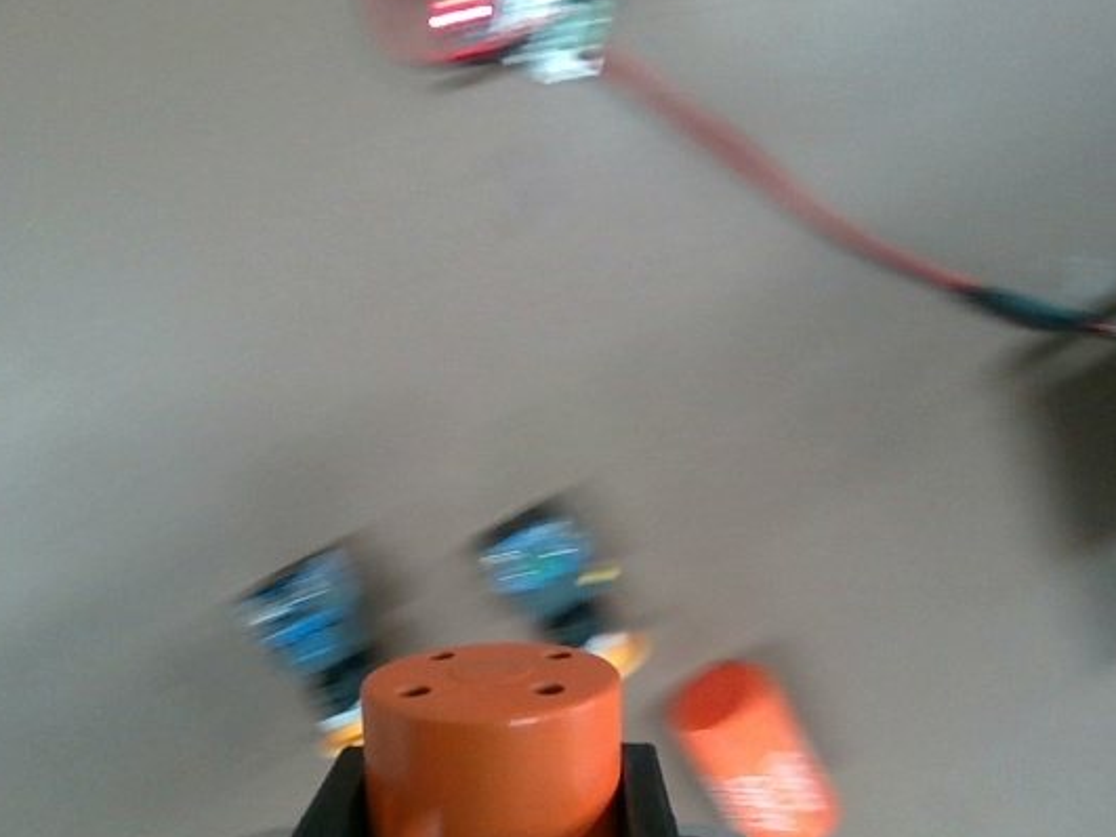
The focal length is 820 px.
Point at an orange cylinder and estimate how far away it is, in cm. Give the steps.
Location: (494, 739)
Edge pixels: (368, 809), (614, 809)
Size in the image = 614 − 368 = 246 px
Actual size ≈ 4.1 cm
Depth = focal length × actual size / size in the image = 820 × 4.1 / 246 = 13.7 cm
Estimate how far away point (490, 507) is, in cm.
35.4
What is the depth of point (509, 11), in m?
0.297
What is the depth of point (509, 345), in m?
0.336
